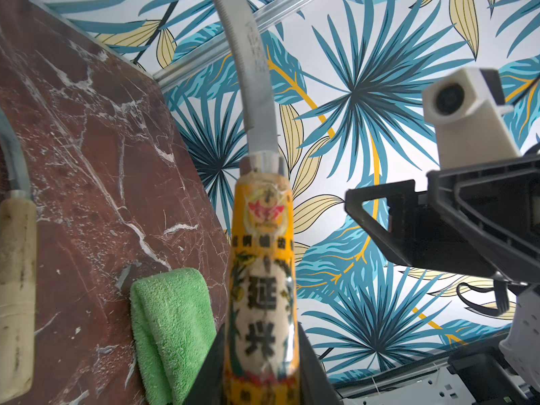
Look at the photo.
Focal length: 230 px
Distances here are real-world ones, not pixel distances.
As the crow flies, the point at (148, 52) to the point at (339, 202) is 596 mm.
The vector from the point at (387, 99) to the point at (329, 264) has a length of 450 mm.
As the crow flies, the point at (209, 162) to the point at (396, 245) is 568 mm.
